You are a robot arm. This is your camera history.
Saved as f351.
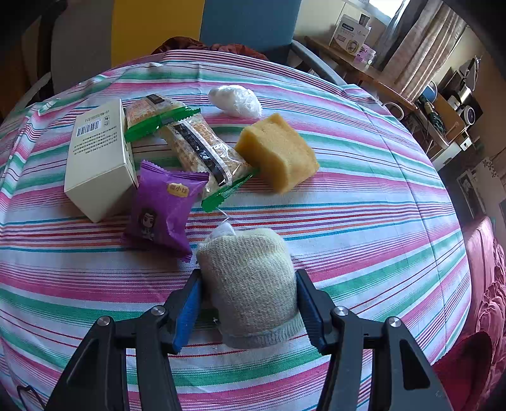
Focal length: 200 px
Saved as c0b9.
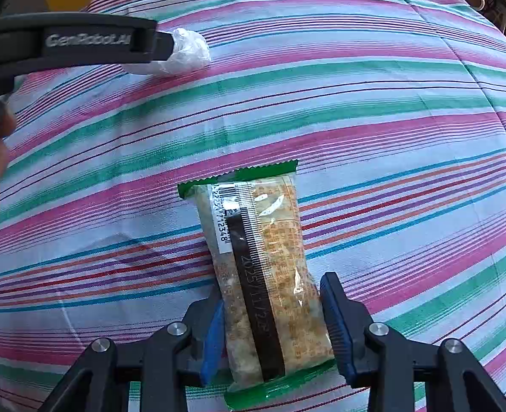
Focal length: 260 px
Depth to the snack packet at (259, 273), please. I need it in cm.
Around 10.1 centimetres

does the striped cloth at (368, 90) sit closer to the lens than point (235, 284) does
No

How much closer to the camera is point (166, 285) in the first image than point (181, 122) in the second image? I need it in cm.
4.5 centimetres

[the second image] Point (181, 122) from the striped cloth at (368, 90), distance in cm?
Around 13.7 centimetres

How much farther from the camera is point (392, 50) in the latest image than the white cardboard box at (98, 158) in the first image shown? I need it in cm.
8.5 centimetres

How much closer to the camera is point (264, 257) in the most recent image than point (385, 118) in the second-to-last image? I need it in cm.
24.6 centimetres

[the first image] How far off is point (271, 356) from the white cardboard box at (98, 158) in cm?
Around 18.4 centimetres

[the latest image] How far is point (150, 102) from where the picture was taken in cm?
Around 17.6 centimetres

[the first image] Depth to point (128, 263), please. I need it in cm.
Around 12.2 centimetres

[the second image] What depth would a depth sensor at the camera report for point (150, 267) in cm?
Around 13.7 centimetres

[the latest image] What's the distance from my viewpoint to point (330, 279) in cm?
Around 10.5 centimetres

